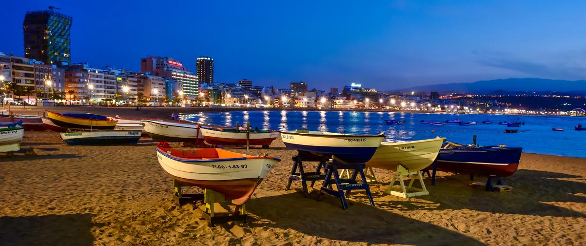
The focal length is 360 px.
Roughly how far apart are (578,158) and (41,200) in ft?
76.0

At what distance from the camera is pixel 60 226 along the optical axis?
6.15 meters

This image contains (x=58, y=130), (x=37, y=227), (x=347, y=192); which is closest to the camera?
(x=37, y=227)

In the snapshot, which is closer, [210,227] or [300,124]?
[210,227]

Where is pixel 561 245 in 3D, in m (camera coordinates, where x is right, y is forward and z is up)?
(4.84, 6.40, -2.21)

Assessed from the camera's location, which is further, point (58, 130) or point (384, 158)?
point (58, 130)

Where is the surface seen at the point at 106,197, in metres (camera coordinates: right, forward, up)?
(-4.23, 8.05, -1.70)

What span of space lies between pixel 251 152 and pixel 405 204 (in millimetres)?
10162

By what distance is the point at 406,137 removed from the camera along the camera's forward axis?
144 ft

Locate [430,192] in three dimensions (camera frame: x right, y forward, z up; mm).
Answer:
(3815, 9836, -1911)

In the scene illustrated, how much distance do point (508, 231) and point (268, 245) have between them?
4.81 metres

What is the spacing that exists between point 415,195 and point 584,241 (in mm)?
3436

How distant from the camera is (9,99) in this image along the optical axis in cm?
7006

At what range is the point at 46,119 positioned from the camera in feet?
77.7

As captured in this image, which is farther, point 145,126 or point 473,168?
point 145,126

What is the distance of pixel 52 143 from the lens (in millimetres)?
18125

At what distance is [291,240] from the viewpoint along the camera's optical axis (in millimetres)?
6059

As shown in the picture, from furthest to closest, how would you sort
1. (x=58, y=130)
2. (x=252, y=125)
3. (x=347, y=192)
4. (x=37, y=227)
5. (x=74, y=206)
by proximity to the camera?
(x=252, y=125) > (x=58, y=130) > (x=347, y=192) > (x=74, y=206) > (x=37, y=227)

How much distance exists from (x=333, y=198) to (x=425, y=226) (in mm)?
2386

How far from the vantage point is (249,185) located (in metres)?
6.60

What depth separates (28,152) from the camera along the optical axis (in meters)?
13.9

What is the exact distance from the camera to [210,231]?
633 cm

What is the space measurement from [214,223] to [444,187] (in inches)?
280
